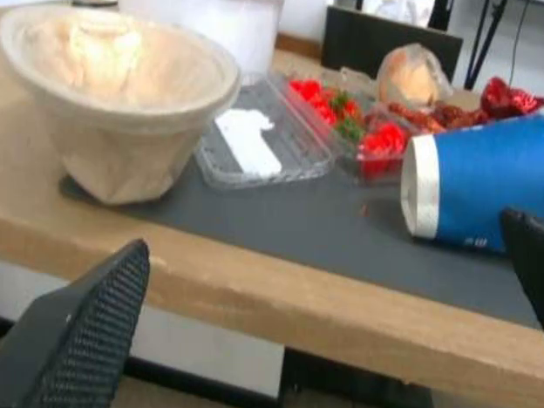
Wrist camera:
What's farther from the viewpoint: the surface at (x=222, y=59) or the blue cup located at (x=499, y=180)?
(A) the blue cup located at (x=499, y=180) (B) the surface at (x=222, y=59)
B
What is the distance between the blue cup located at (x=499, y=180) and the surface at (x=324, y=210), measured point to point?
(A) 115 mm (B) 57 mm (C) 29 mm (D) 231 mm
A
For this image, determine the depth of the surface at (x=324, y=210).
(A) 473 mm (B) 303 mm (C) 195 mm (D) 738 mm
B
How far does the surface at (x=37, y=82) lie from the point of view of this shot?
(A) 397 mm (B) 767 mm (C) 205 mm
C
